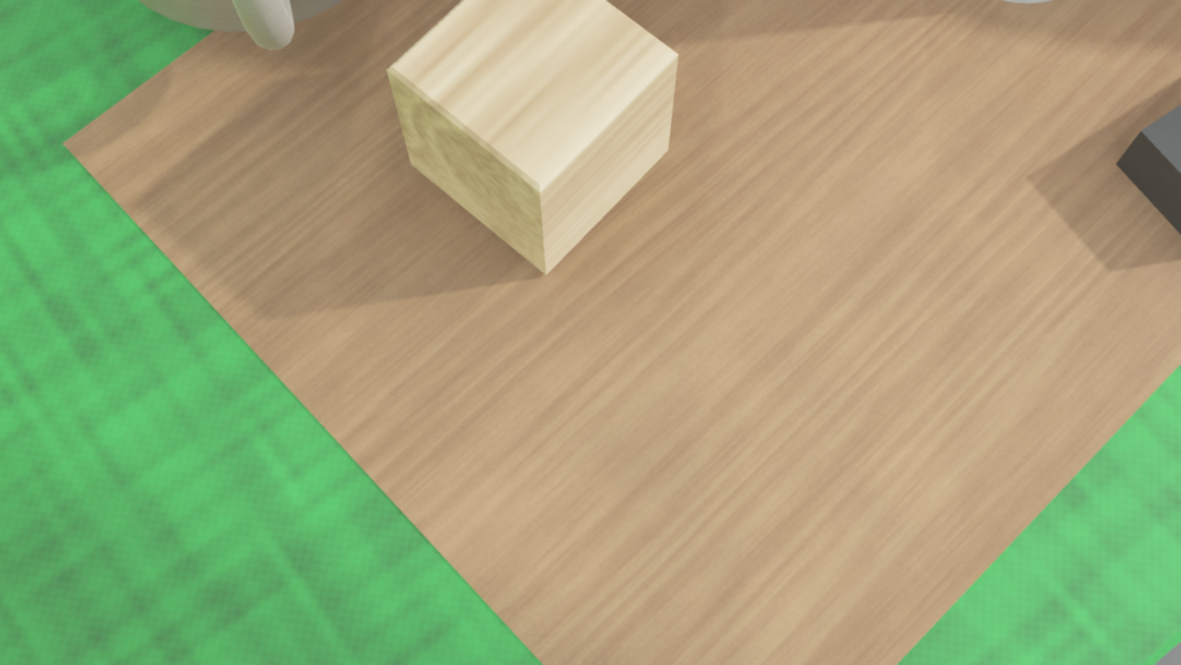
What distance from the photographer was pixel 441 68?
0.297 meters

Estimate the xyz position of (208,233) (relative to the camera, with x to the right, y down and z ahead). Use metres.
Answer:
(-0.094, -0.024, 0.333)

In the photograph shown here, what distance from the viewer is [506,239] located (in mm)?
329

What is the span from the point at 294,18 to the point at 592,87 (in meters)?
0.101

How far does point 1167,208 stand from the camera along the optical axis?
332 millimetres

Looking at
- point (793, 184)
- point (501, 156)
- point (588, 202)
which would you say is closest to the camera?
point (501, 156)

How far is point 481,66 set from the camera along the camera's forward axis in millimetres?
297

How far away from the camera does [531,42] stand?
300 mm

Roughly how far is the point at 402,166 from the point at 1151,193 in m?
0.186

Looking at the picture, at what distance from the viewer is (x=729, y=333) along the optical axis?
12.74 inches

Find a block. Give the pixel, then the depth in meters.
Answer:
[536,114], 0.293 meters

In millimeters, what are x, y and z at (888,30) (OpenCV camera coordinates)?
(78, -79, 354)

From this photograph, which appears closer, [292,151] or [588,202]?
[588,202]

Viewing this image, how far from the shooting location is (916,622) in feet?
0.981

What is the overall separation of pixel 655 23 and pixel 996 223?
10.1 cm

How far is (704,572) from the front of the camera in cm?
30.3

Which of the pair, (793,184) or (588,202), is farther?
(793,184)

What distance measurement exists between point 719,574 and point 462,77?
124 mm
